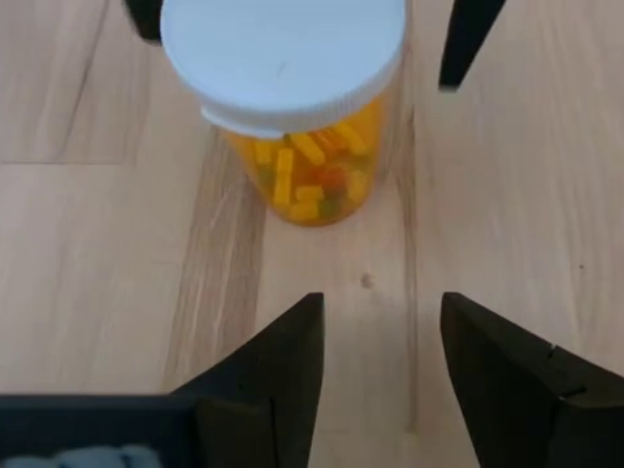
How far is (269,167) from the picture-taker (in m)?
0.097

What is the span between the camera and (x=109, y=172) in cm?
14.8

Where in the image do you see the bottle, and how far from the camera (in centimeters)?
[294, 90], 7.4 centimeters

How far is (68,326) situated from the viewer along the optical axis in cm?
13.2

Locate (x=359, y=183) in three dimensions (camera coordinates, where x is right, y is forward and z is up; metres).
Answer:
(0.013, 0.114, 0.014)

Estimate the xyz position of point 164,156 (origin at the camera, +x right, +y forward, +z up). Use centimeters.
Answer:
(-5.0, 14.8, 2.7)

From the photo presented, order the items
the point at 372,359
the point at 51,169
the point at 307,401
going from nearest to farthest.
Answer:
the point at 307,401 < the point at 372,359 < the point at 51,169

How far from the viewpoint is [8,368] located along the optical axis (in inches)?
5.12

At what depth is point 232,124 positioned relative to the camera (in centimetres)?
7.9

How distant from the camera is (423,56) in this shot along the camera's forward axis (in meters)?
0.152

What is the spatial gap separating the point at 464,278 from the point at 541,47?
0.093 m

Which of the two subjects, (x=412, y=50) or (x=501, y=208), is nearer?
(x=501, y=208)

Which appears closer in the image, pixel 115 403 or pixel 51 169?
pixel 115 403

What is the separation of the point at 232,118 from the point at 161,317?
3.00 inches

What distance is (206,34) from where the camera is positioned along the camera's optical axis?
3.11 inches

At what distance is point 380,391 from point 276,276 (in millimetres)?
46

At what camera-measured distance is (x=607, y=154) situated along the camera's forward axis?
0.133 meters

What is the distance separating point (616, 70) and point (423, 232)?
9.5 cm
